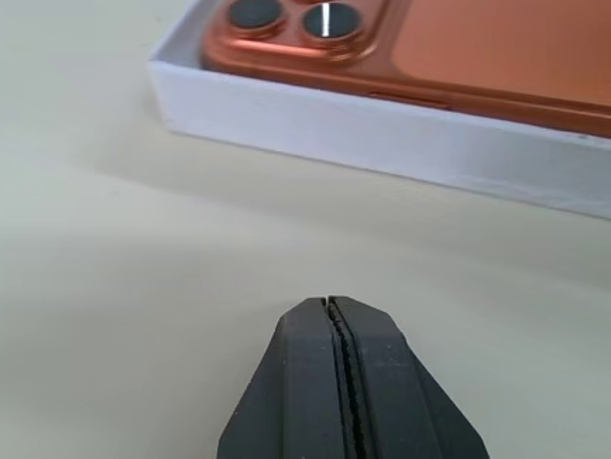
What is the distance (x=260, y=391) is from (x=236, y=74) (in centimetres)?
8.7

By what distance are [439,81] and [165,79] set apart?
0.063m

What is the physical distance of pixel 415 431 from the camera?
0.063 m

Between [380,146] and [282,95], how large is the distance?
0.081ft

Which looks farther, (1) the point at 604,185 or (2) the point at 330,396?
(1) the point at 604,185

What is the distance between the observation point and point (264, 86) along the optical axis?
12.8 centimetres

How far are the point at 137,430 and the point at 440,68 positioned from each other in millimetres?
97

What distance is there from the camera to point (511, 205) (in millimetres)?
127

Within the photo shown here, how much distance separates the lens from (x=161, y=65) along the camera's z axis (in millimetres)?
133

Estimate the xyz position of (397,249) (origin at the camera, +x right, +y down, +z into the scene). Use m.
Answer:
(0.019, 0.004, 0.120)

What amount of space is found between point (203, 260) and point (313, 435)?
65 millimetres

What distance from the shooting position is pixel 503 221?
124 mm

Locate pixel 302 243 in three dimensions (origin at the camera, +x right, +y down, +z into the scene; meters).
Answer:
(-0.001, 0.003, 0.122)

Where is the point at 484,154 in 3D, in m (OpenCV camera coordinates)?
(0.038, -0.016, 0.122)

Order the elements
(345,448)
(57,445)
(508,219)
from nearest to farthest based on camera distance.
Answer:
1. (345,448)
2. (57,445)
3. (508,219)

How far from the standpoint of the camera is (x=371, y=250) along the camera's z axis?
12.0cm

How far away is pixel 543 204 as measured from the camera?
125mm

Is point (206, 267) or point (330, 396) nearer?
point (330, 396)

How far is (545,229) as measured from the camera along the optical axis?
0.122 metres

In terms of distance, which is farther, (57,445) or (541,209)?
(541,209)

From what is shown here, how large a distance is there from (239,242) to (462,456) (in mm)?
72

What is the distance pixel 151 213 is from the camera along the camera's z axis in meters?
0.129

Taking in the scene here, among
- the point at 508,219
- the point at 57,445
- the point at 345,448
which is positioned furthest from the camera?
the point at 508,219
